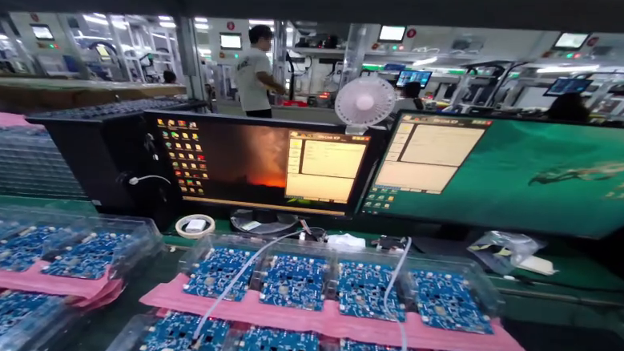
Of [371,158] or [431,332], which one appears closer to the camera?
[431,332]

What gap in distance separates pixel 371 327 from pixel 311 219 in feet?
1.377

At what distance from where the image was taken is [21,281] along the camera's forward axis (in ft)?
1.124

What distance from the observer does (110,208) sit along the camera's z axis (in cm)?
54.4

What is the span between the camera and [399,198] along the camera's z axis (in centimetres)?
58.6

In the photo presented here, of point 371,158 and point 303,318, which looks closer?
point 303,318

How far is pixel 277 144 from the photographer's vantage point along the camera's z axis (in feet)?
1.696

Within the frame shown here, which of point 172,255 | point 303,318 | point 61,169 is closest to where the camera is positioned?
point 303,318

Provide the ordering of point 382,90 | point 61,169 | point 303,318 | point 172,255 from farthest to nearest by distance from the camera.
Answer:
point 61,169
point 172,255
point 382,90
point 303,318

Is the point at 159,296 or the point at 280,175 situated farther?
the point at 280,175

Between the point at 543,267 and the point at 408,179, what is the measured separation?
45.9 cm

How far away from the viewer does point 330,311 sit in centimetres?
37.5

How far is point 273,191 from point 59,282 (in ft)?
1.452

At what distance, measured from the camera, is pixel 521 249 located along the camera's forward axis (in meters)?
0.641

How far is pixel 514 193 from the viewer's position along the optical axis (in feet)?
1.852

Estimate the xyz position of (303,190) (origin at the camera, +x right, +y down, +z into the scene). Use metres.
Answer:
(-0.020, 0.047, 0.586)

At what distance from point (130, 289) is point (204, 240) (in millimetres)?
175

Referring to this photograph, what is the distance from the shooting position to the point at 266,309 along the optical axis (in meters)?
0.359

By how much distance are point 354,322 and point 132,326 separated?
0.321 m

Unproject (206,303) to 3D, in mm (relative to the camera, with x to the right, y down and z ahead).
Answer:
(-166, 267, 349)

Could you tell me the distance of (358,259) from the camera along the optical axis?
50.6cm

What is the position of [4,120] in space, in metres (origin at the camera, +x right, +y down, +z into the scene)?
(-0.967, -0.230, 0.770)

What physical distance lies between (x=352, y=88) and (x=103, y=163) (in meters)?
0.498
